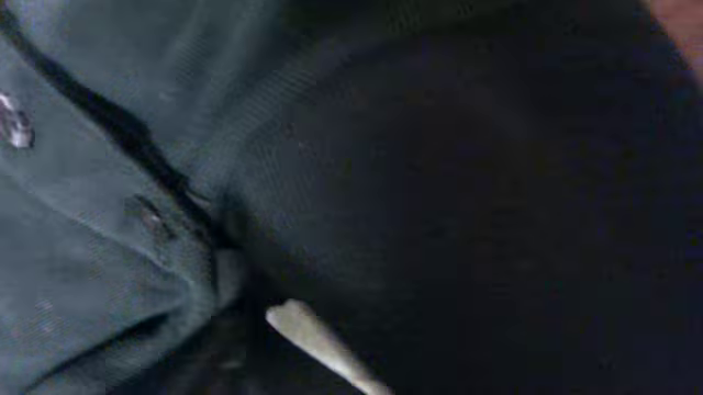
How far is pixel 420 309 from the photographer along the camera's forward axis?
97 millimetres

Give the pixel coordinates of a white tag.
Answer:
(319,340)
